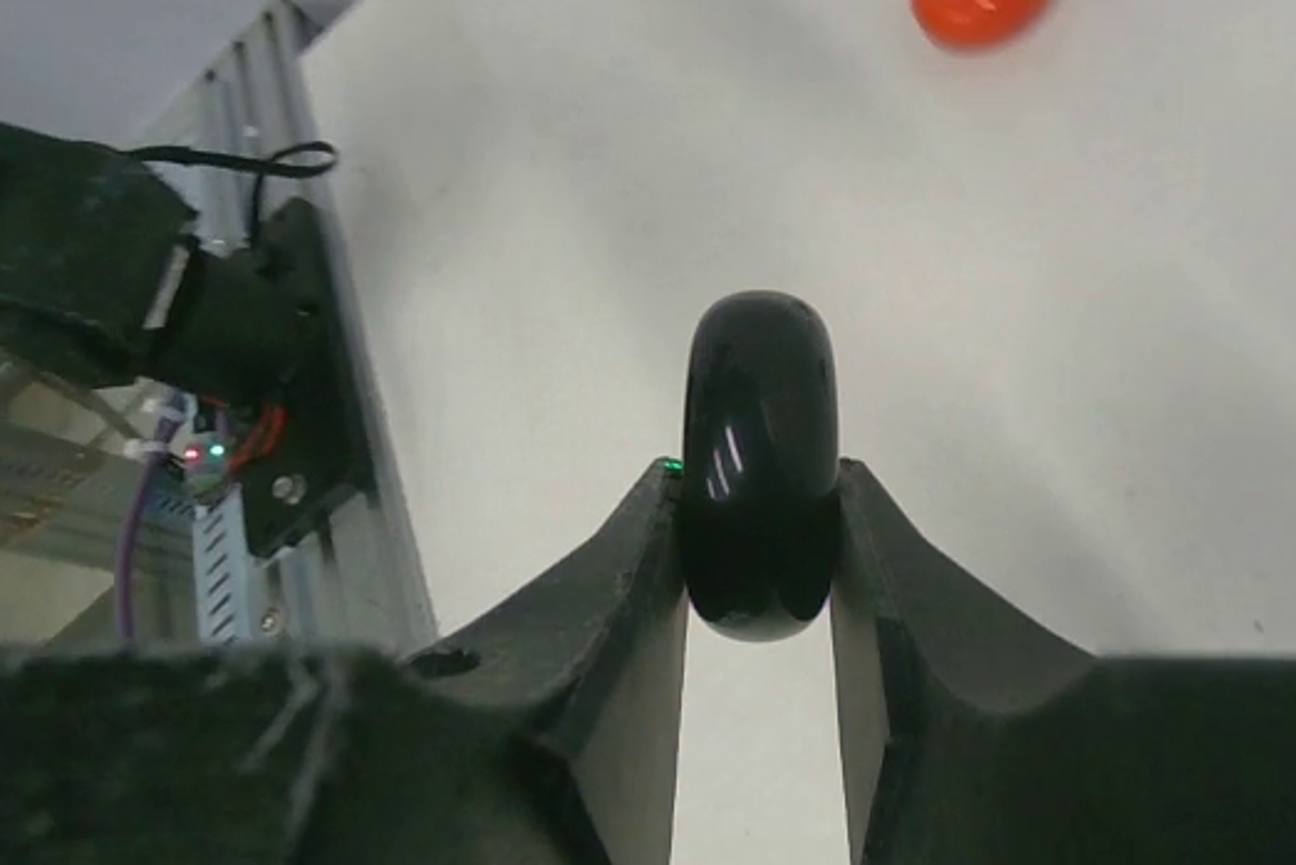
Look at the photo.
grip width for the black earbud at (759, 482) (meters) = 0.019
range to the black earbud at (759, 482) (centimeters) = 12.0
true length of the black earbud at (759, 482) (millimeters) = 47
